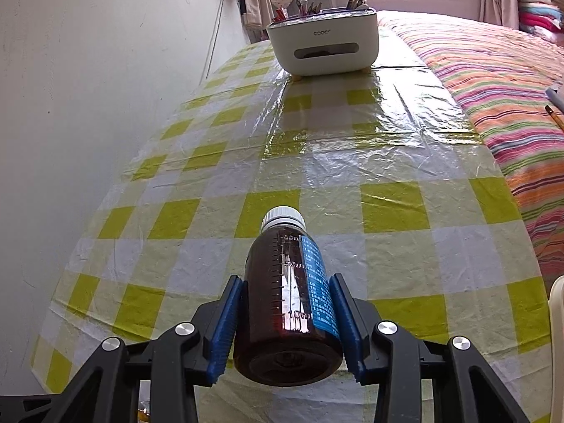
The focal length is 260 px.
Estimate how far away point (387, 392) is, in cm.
5.0
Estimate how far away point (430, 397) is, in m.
0.107
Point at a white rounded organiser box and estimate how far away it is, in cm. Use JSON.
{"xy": [333, 41], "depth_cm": 35.3}
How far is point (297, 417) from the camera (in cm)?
12.1
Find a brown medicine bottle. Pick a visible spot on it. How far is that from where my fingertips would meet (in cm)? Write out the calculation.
Where the fingertips would meet: at (288, 286), depth ≈ 12.9 cm
Brown medicine bottle: at (286, 335), depth ≈ 8.2 cm
Ahead = object depth - fingertip depth = 8.2 - 12.9 = -4.7 cm
Right of the fingertips ≈ -0.1 cm
Down from the fingertips ≈ 0.5 cm
Total distance = √(ahead² + right² + down²) = √((-4.7)² + (-0.1)² + 0.5²) = 4.7 cm
